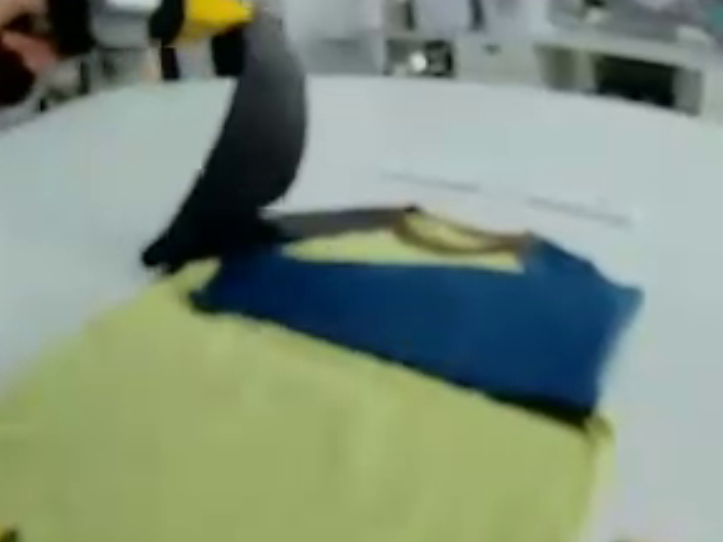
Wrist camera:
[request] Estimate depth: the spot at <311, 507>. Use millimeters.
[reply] 228
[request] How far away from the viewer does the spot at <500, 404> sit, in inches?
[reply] 11.1
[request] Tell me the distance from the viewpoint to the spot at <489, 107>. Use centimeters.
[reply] 91.7
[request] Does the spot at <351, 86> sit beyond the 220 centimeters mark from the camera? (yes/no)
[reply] No
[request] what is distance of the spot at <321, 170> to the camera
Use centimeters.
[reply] 65.4
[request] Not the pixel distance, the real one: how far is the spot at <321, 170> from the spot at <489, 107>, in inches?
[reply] 16.7
